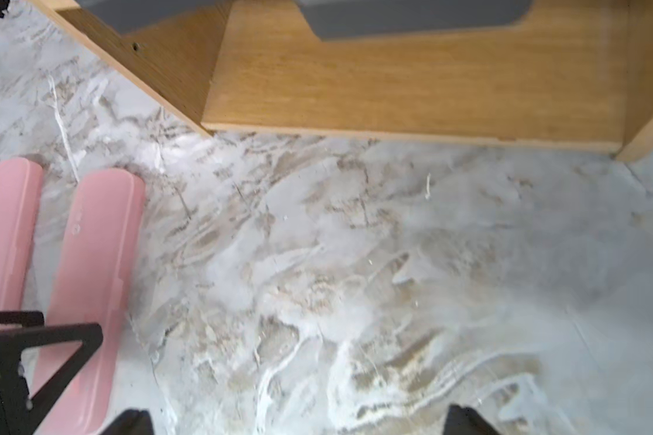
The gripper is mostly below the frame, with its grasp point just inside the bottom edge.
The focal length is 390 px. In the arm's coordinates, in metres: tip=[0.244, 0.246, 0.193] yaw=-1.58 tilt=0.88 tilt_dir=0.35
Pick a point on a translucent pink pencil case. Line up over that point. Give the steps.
Translucent pink pencil case: pixel (103, 222)
Where the gripper would land: (411, 384)
Offset right in the image ~ -0.260 m
Offset up in the image ~ 0.120 m
Image right, in the arm's axes = (cos(yaw), sin(yaw)) = (cos(-1.58), sin(-1.58)) = (-0.009, -1.000)
Image up, in the arm's axes = (-sin(yaw), cos(yaw)) = (1.000, -0.009)
Move = offset right * image right + offset up * image up = -0.260 * (-0.009, -1.000) + 0.120 * (1.000, -0.009) = (0.122, 0.259) m
Goal = tip + move = (0.244, 0.246) + (0.122, 0.259) = (0.366, 0.505) m
Length of the move = sqrt(0.122**2 + 0.259**2) = 0.286 m
Lined up before moving (within 0.02 m)? 0.286 >= 0.02, so no
